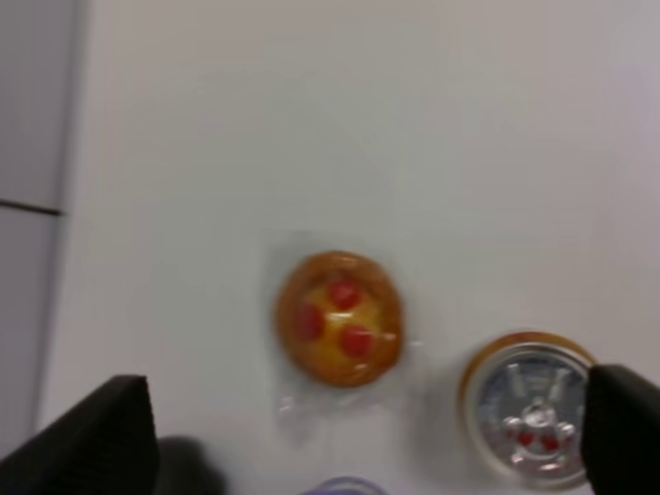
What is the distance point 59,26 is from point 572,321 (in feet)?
1.18

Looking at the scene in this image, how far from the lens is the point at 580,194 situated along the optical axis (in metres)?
0.31

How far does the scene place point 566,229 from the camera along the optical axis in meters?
0.31

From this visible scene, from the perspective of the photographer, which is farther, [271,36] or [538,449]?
[271,36]

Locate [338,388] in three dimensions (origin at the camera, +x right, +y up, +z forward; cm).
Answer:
(0.5, -7.6, 32.9)

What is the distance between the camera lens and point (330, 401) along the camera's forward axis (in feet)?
1.08

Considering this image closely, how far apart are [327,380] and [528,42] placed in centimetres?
19.8

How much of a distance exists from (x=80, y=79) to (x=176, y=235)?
4.92 inches

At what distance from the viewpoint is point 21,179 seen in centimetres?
40.4

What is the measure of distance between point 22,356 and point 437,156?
277 millimetres

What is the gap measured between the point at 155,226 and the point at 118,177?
4.1 centimetres

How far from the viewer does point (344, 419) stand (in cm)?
32.6

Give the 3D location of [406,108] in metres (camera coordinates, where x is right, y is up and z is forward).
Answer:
(0.042, 0.073, 0.337)

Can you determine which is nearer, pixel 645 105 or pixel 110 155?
pixel 645 105

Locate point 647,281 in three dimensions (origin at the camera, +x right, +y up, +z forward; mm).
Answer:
(147, -17, 294)

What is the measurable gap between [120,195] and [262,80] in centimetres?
11.1

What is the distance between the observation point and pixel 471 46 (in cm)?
33.1

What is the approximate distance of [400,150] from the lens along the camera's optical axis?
0.34m

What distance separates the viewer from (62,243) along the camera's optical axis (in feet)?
1.28

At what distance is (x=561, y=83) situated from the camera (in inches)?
12.43

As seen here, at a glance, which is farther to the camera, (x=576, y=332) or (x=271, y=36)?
(x=271, y=36)
